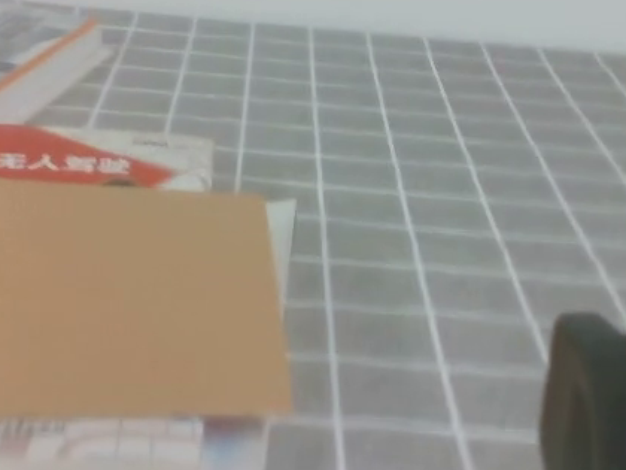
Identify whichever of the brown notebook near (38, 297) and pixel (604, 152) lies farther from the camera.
pixel (604, 152)
